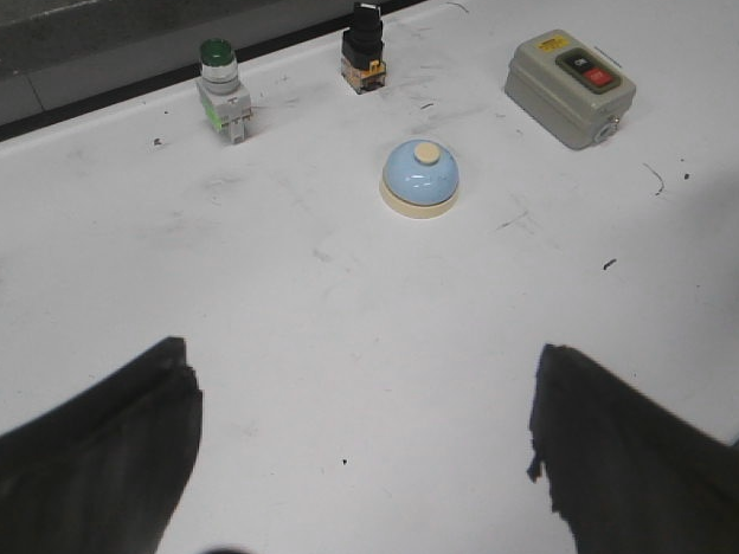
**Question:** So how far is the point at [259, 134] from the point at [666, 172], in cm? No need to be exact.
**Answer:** 35 cm

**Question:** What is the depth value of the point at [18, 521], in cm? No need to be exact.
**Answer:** 7 cm

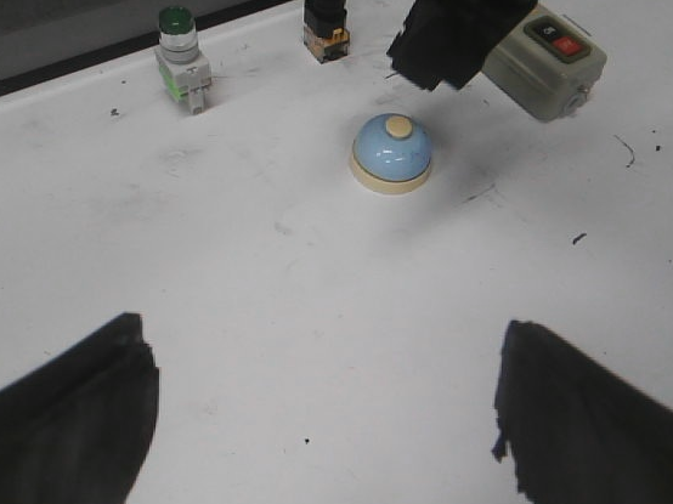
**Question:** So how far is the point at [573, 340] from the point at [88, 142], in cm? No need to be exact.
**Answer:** 38 cm

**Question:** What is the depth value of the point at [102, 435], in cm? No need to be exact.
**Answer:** 9 cm

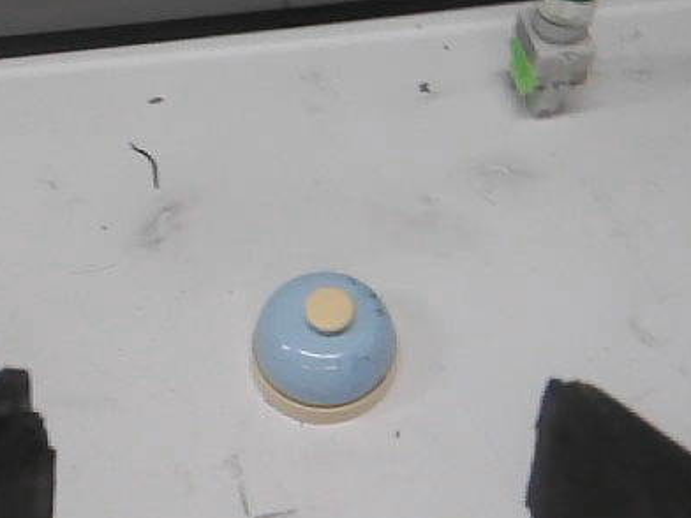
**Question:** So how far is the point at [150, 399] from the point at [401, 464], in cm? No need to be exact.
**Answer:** 11 cm

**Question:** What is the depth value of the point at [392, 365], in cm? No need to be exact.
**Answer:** 37 cm

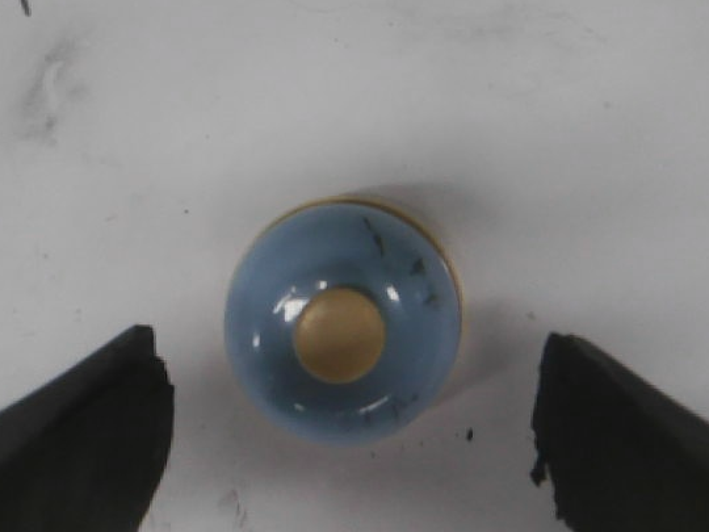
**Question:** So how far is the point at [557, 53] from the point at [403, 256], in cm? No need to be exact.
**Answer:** 8 cm

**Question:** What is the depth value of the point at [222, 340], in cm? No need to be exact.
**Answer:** 19 cm

